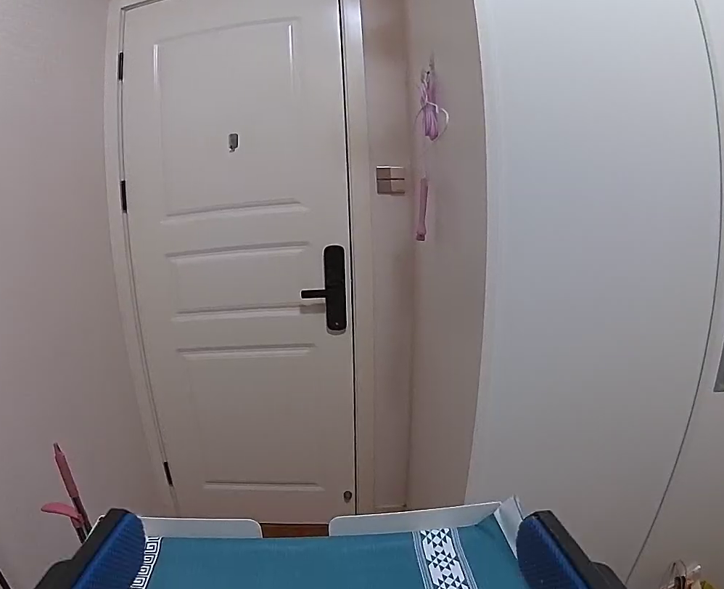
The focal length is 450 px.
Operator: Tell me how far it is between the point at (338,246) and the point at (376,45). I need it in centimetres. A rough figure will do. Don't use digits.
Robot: sixty-four centimetres
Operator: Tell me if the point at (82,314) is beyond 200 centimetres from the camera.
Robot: no
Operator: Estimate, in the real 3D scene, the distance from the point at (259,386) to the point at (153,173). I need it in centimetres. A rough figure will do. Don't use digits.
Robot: seventy-three centimetres
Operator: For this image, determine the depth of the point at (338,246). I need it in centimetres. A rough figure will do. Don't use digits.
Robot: one hundred twenty-seven centimetres
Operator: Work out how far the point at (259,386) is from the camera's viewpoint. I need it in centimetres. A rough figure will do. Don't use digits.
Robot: one hundred thirty-three centimetres
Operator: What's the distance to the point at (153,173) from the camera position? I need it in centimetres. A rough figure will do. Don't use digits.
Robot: one hundred twenty centimetres
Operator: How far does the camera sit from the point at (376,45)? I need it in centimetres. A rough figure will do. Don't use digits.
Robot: one hundred twenty-one centimetres
